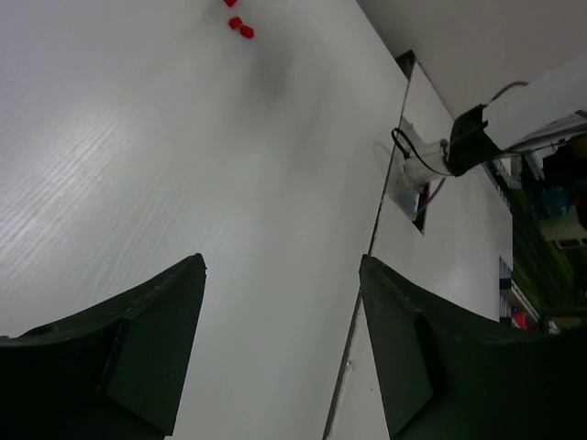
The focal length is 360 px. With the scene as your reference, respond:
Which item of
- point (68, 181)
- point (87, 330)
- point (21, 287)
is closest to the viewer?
point (87, 330)

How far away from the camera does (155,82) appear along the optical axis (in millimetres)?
348

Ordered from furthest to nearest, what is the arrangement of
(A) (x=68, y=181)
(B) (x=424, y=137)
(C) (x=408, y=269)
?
(B) (x=424, y=137), (C) (x=408, y=269), (A) (x=68, y=181)

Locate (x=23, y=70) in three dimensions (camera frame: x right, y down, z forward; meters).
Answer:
(-0.209, -0.115, 0.272)

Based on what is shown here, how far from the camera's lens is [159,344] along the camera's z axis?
0.103 meters

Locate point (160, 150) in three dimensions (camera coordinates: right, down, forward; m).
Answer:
(-0.129, -0.066, 0.338)

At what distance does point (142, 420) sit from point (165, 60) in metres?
0.357

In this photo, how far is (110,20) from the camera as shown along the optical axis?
329 mm

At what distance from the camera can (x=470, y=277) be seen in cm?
78.6

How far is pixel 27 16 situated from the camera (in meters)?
0.282

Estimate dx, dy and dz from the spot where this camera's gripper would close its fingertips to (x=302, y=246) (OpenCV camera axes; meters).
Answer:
(0.013, 0.013, 0.295)

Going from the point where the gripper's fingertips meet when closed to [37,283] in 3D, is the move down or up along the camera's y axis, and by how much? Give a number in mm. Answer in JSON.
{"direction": "down", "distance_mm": 26}

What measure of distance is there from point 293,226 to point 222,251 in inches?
4.22

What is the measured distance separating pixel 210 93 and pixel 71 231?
8.09 inches

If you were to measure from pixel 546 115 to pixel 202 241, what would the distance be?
483mm

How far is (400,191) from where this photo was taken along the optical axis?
0.641m

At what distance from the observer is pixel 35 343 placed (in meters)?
0.061

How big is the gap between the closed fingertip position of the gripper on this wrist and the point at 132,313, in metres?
0.070

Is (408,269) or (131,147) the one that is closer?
(131,147)

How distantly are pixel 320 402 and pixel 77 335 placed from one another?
0.398 metres

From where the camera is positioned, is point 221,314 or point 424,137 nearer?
point 221,314

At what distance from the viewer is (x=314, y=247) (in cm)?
46.0

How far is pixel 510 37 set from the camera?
72.2cm

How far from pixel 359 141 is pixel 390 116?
14.1cm

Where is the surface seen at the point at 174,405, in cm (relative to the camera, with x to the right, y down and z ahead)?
(-3.9, 6.0, 11.5)

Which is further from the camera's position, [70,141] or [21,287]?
[70,141]

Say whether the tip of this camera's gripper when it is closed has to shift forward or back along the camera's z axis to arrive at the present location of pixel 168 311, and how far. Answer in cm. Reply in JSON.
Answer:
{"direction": "back", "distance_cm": 3.9}
